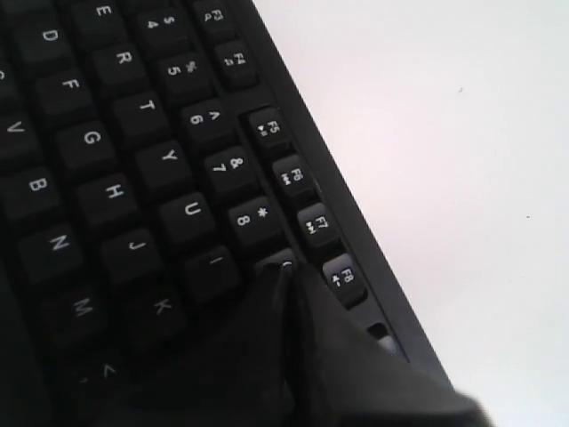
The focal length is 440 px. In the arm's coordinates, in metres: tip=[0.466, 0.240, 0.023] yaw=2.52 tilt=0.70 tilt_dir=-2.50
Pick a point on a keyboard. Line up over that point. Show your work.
Keyboard: at (169, 169)
Spot straight below the gripper: (273, 320)
Error right in the image: about -0.036 m
Error up in the image: about 0.045 m
Image right, in the arm's axes = (cos(yaw), sin(yaw)) = (cos(2.52), sin(2.52)) = (-0.813, 0.582)
Image up, in the arm's axes = (-sin(yaw), cos(yaw)) = (-0.582, -0.813)
Move = error right * image right + error up * image up = -0.036 * (-0.813, 0.582) + 0.045 * (-0.582, -0.813) = (0.003, -0.058) m
New position = tip + move = (0.466, 0.240) + (0.003, -0.058) = (0.469, 0.182) m
Distance to move = sqrt(0.003^2 + (-0.058)^2) = 0.058 m
Lined up before moving (within 0.02 m)? 0.058 >= 0.02, so no
